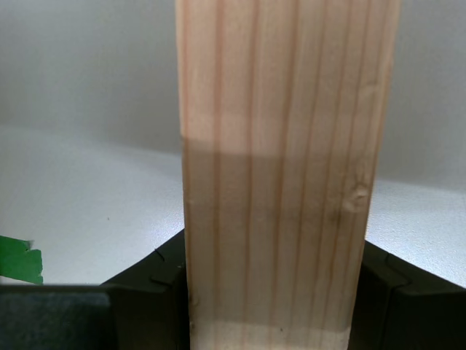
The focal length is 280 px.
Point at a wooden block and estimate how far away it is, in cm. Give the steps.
Position in the image: (285, 78)
Edges: (183, 175), (373, 175)
Span in pixels = 373 - 183 = 190 px
Physical span: about 4.1 cm
Distance = focal length * physical span / span in pixels = 280 * 4.1 / 190 = 6.0 cm
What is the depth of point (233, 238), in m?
0.065
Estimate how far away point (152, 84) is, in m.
0.120
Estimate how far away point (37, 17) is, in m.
0.119
